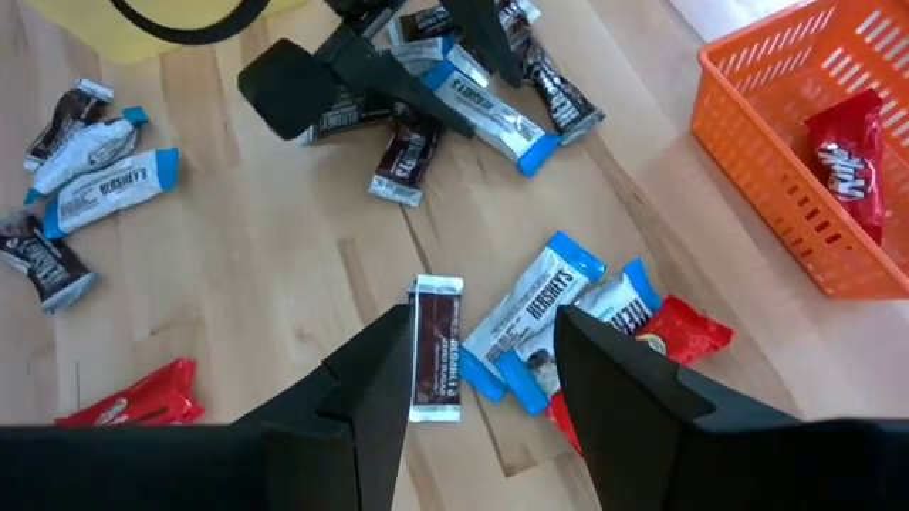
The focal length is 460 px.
end-effector offset to the red wrapper @ (156, 403):
Left: 16.3 cm, down: 9.9 cm, forward: 9.7 cm
claw alignment to the orange bin @ (825, 50):
Right: 21.1 cm, up: 7.4 cm
the orange bin @ (825, 50) distance along gripper axis:
20.0 cm
